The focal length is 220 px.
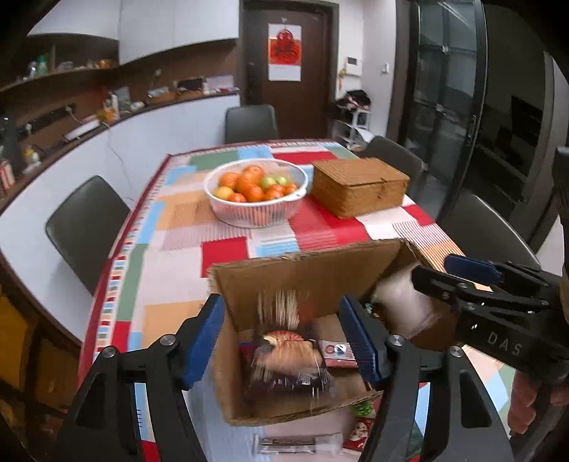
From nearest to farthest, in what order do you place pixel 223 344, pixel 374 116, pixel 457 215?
1. pixel 223 344
2. pixel 457 215
3. pixel 374 116

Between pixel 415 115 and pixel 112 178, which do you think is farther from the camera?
pixel 415 115

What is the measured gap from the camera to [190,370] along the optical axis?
0.07m

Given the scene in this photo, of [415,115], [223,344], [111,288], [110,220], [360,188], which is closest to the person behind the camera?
[223,344]

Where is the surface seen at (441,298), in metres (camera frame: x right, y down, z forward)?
(0.104, 0.037, 0.111)

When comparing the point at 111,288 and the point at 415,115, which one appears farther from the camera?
the point at 415,115

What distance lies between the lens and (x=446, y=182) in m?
1.22

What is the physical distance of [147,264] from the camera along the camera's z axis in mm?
397

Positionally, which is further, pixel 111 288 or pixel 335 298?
pixel 111 288

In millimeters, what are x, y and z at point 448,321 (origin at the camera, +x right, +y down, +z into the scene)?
(177, 84, 170)

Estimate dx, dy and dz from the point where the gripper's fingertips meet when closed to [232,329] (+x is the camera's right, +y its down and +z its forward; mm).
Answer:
(-59, 70, 113)

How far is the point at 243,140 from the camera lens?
4.673ft

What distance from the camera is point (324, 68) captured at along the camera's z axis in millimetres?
1742

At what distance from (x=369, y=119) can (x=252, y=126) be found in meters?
1.21

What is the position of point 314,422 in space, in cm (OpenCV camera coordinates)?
(4.2, 22.8, 20.4)

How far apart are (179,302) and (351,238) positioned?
37.2 cm

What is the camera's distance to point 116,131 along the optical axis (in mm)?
1022

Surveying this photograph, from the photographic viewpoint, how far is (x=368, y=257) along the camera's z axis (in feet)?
0.80

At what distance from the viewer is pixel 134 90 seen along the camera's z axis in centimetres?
131.8

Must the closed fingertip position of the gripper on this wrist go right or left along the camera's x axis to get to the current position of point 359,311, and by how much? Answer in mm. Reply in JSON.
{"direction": "right", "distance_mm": 40}

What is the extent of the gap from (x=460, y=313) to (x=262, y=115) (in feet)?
5.47

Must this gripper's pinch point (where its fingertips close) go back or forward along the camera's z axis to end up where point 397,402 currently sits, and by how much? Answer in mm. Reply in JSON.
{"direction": "back", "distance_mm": 82}

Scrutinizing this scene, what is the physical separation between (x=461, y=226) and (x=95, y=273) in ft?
3.87

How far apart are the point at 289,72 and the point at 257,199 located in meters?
2.09

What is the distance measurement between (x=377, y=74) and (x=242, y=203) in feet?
6.70

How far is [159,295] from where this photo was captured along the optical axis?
13.58 inches

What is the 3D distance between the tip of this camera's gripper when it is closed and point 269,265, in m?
0.09
